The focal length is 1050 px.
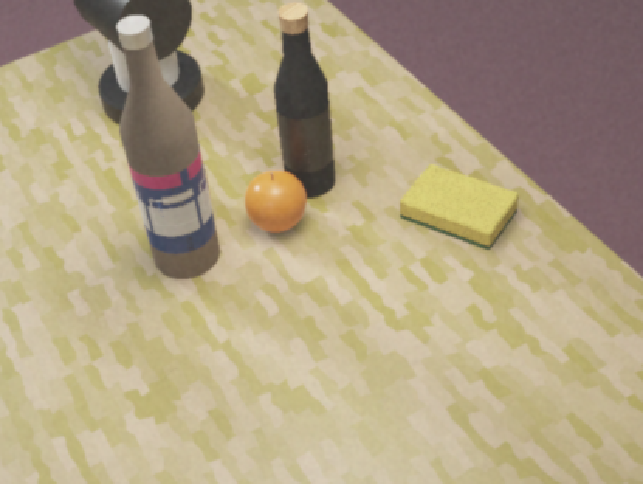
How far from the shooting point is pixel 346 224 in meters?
1.200

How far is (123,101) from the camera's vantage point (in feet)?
4.385

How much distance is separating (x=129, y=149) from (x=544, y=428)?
1.580 ft

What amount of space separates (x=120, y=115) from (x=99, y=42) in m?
0.206

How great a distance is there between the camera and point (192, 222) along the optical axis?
1105mm

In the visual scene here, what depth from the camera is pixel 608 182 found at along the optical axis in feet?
8.109

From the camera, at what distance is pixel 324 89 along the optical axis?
1147 mm

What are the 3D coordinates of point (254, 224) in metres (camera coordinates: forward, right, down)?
(1.184, -0.075, -0.020)

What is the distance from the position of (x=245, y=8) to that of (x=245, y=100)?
0.697ft

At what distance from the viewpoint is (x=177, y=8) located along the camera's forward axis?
4.171 feet

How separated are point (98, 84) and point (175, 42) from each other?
0.141 meters

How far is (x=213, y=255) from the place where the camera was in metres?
1.158

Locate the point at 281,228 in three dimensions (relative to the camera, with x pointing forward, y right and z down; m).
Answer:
(1.174, -0.045, -0.015)

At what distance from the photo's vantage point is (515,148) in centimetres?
258.0

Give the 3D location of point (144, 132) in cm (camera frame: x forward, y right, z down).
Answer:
(102.1, -17.1, -10.6)

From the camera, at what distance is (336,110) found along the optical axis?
134.6 cm
